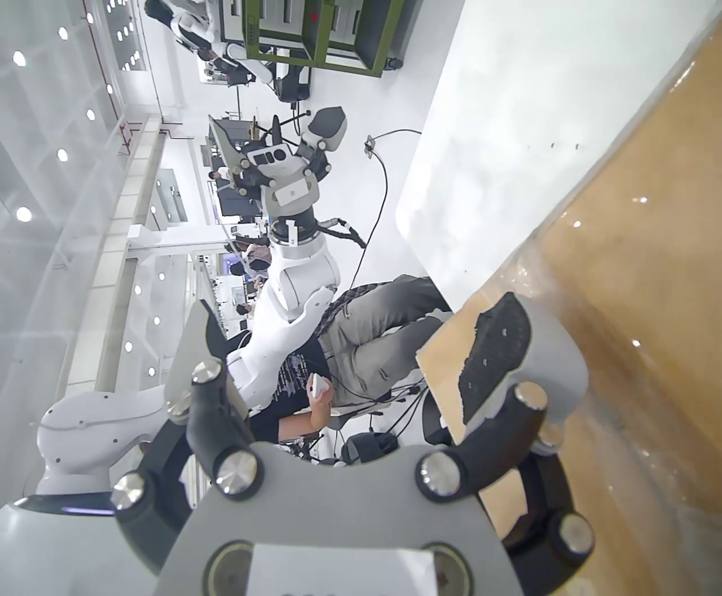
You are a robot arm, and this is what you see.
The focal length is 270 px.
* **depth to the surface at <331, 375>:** 99.4cm.
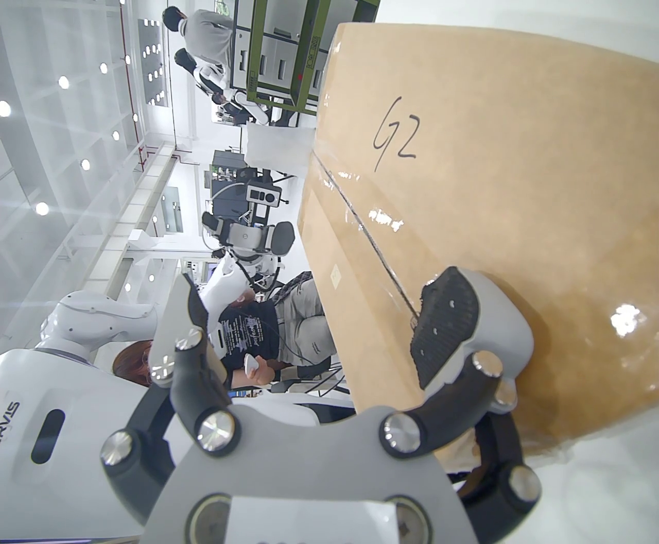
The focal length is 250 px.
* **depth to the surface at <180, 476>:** 4.9cm.
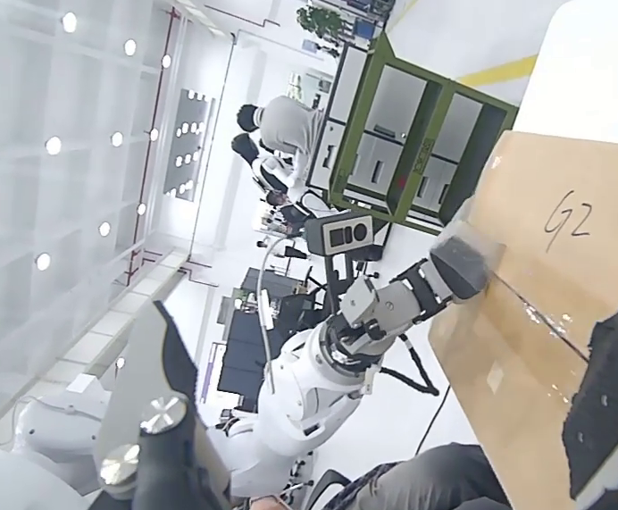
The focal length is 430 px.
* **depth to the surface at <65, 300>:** 591.0cm.
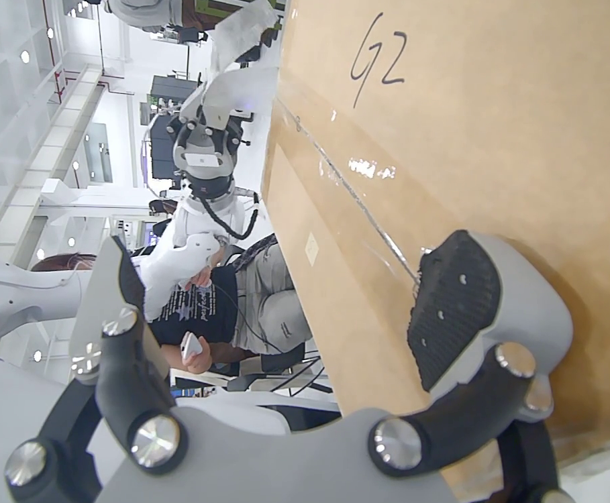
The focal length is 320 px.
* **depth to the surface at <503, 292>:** 7.4cm.
